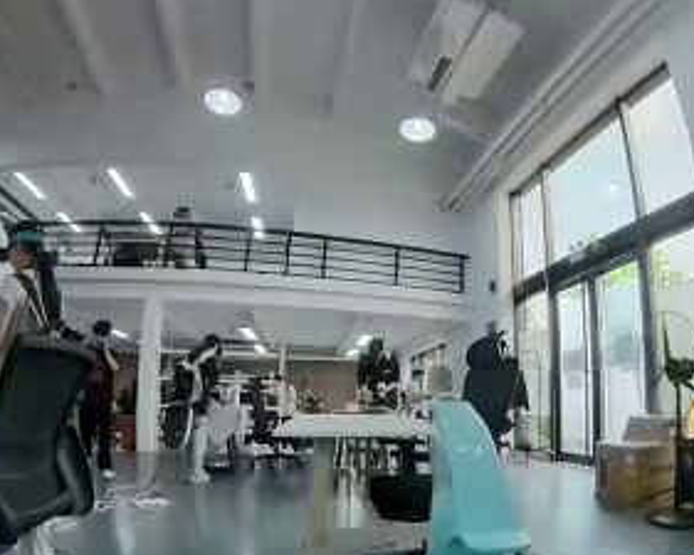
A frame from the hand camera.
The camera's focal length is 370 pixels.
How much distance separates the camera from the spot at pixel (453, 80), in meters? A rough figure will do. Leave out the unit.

4.87

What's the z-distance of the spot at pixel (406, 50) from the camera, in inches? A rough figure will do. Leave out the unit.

209

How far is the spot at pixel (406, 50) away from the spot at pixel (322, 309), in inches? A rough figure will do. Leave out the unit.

159

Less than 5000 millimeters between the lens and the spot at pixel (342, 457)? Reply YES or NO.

YES

